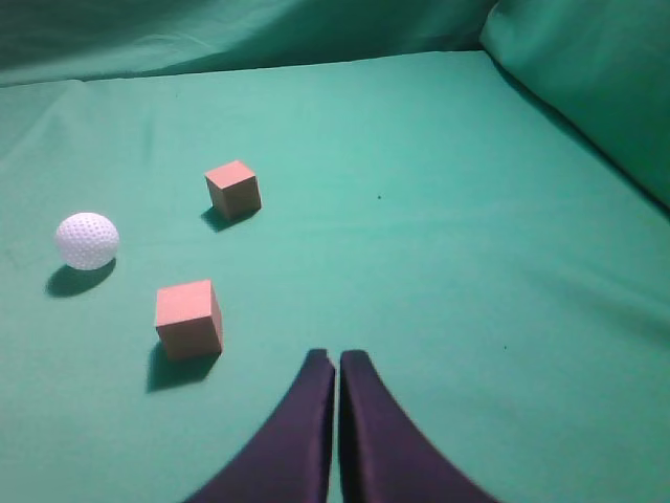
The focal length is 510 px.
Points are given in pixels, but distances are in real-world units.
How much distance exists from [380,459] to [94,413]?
234 millimetres

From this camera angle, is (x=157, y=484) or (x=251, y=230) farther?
(x=251, y=230)

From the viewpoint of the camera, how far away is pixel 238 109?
52.4 cm

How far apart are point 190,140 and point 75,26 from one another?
0.843 feet

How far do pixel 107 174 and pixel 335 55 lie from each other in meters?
0.325

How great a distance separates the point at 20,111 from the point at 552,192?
54.3 cm

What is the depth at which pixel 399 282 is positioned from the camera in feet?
1.050

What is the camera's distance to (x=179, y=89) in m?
0.574

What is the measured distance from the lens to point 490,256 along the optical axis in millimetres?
332

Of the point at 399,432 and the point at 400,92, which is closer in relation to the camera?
the point at 399,432

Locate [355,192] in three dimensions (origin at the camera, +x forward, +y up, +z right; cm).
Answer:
(39.7, 3.1, 1.4)

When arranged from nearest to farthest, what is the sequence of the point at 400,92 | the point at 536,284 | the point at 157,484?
the point at 157,484
the point at 536,284
the point at 400,92

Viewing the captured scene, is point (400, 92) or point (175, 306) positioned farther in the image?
point (400, 92)

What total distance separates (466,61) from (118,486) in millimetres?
521

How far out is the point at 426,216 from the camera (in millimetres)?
368

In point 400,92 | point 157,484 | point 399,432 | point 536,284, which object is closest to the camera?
point 399,432

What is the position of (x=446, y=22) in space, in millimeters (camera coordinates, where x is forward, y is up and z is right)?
(628, 255, 133)

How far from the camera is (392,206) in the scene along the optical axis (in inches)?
14.95

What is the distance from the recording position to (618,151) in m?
0.401

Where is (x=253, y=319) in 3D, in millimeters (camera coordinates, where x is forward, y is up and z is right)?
(305, -51, -49)

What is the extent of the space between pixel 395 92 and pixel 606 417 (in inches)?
14.65

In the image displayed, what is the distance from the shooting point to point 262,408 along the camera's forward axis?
0.840 ft

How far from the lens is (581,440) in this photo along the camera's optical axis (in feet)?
0.770
